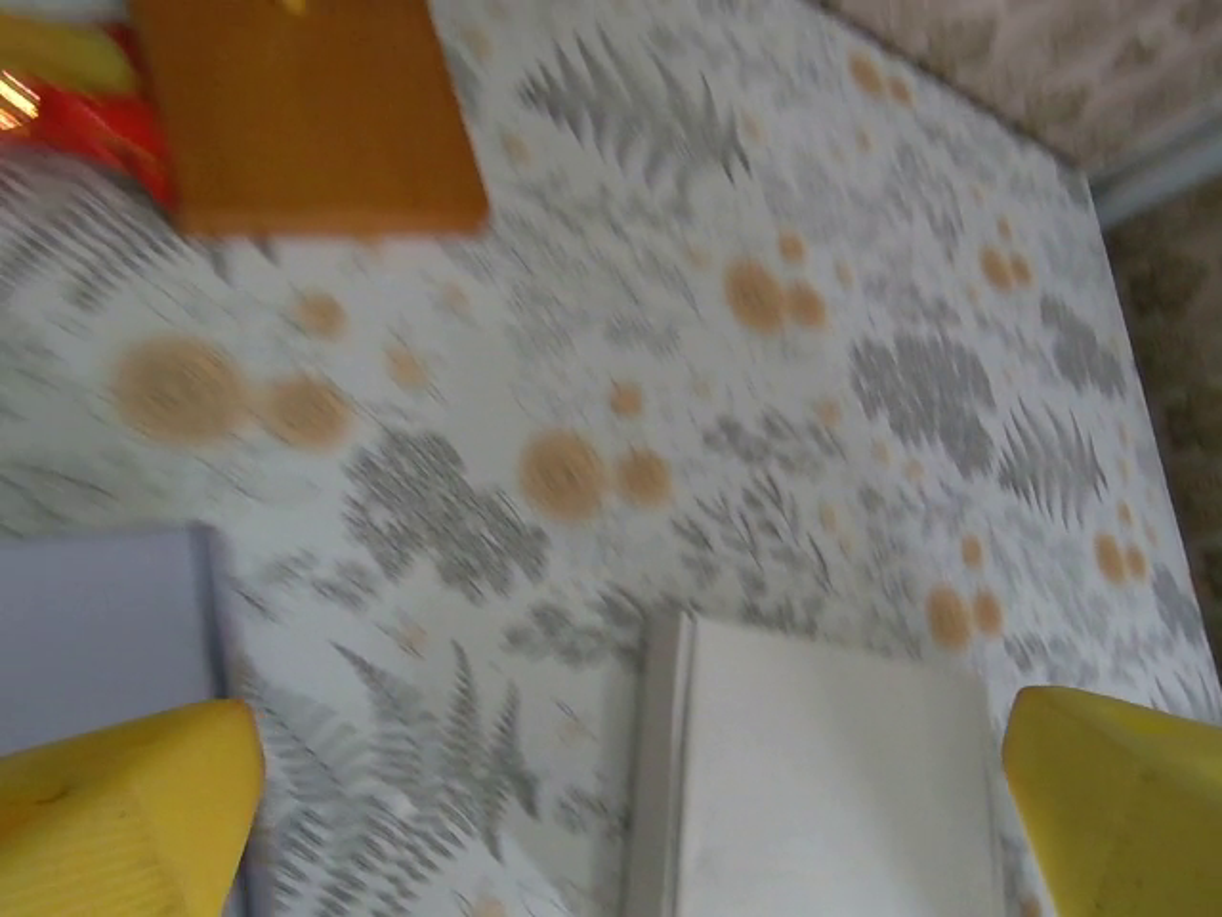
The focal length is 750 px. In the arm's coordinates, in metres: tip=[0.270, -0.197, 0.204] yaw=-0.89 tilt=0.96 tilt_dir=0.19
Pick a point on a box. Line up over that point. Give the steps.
Box: at (816, 778)
Where the gripper would land: (309, 737)
Gap right in the picture: about 0.198 m
Gap up in the picture: about -0.019 m
Picture right, in the arm's axes = (cos(yaw), sin(yaw)) = (cos(-0.89), sin(-0.89)) = (0.629, -0.777)
Picture up, in the arm's axes = (-sin(yaw), cos(yaw)) = (0.777, 0.629)
Move = gap right * picture right + gap up * picture up = 0.198 * (0.629, -0.777) + (-0.019) * (0.777, 0.629) = (0.110, -0.166) m
Goal = tip + move = (0.270, -0.197) + (0.110, -0.166) = (0.380, -0.363) m
Distance to move = sqrt(0.110^2 + (-0.166)^2) = 0.199 m
Already lined up (within 0.02 m)? 0.199 >= 0.02, so no
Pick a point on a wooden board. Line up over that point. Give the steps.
Wooden board: at (316, 123)
Where the gripper would land: (309, 737)
Gap right in the picture: about -0.030 m
Gap up in the picture: about 0.222 m
Picture right, in the arm's axes = (cos(yaw), sin(yaw)) = (cos(-0.89), sin(-0.89)) = (0.629, -0.777)
Picture up, in the arm's axes = (-sin(yaw), cos(yaw)) = (0.777, 0.629)
Move = gap right * picture right + gap up * picture up = -0.030 * (0.629, -0.777) + 0.222 * (0.777, 0.629) = (0.154, 0.163) m
Goal = tip + move = (0.270, -0.197) + (0.154, 0.163) = (0.424, -0.034) m
Distance to move = sqrt(0.154^2 + 0.163^2) = 0.224 m
Already lined up (within 0.02 m)? 0.224 >= 0.02, so no
